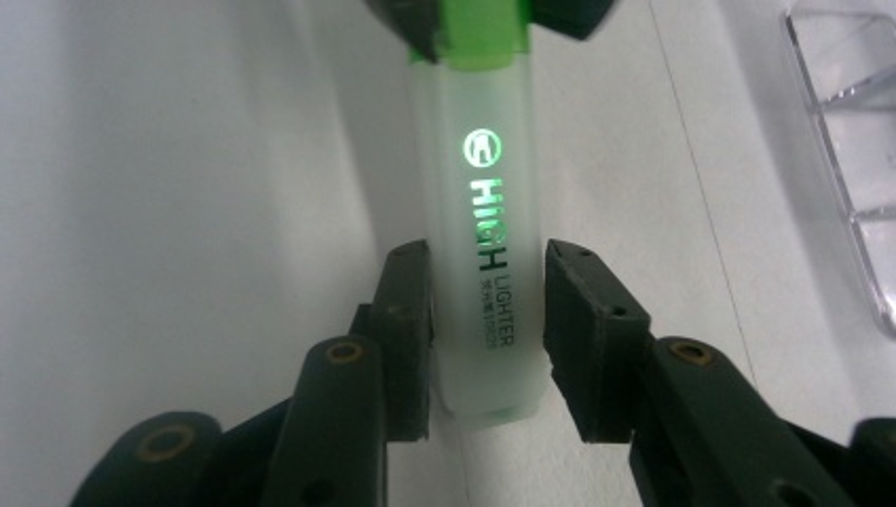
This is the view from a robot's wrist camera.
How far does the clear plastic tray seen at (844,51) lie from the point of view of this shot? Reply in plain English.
Somewhere near 17.8 cm.
